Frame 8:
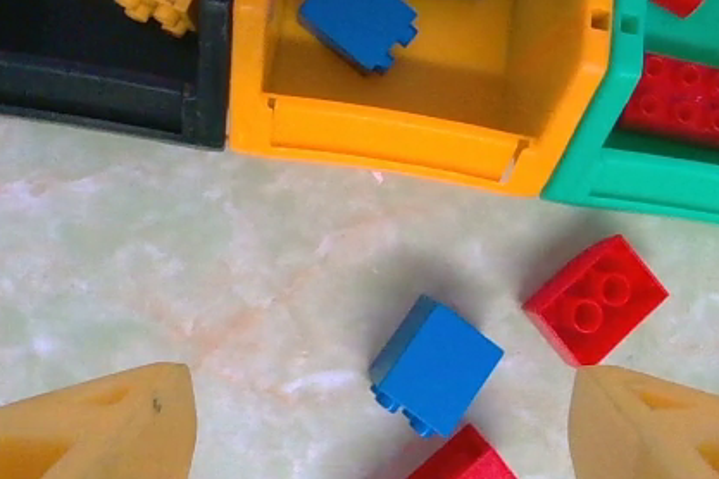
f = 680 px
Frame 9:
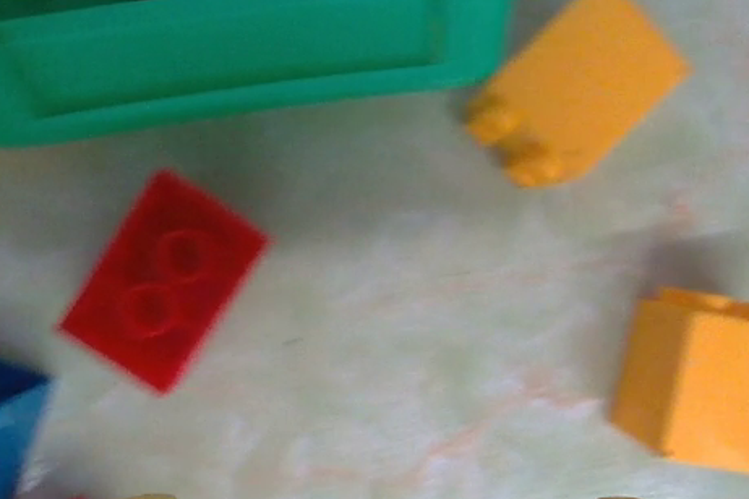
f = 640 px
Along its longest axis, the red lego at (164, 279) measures 0.048 metres.
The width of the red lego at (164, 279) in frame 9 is 0.032 metres.
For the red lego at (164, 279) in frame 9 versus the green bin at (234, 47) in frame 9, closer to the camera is the green bin.
